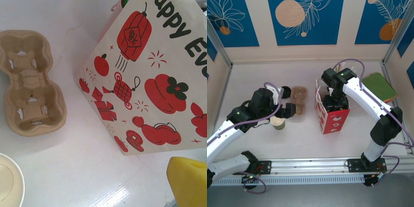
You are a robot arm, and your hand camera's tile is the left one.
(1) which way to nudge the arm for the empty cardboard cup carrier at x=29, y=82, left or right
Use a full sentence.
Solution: The lateral correction needed for the empty cardboard cup carrier at x=29, y=82 is to the left.
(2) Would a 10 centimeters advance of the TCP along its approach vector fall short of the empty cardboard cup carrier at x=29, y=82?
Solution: Yes
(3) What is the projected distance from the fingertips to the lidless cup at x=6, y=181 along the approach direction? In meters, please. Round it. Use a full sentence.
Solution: Ignoring sideways offset, the lidless cup at x=6, y=181 is ahead of the fingertips along the tool axis by 0.12 meters.
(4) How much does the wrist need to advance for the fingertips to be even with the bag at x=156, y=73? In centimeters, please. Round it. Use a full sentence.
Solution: Counting only the direction the gripper points, the bag at x=156, y=73 is ahead of the jaw tips by 15 centimeters.
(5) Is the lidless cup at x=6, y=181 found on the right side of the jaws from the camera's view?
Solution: No
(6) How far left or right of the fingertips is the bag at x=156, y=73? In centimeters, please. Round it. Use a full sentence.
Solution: The arm's lateral step to align the jaws with the bag at x=156, y=73 is 10 centimeters to the right.
